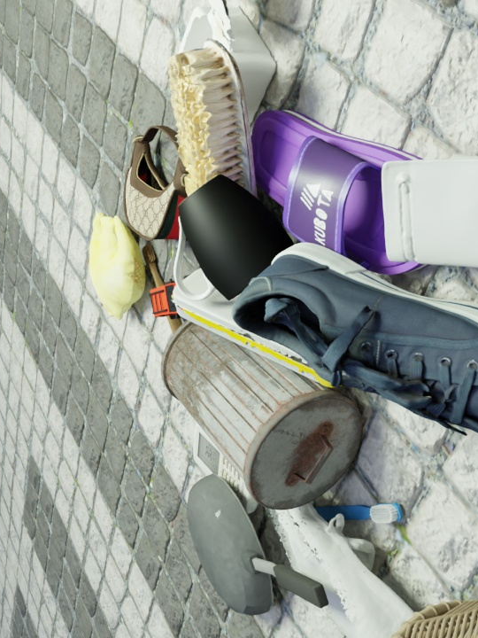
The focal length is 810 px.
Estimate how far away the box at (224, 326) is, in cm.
79.7
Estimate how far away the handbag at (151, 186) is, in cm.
102.6
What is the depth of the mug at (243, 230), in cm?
77.5
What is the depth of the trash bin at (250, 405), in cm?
82.7
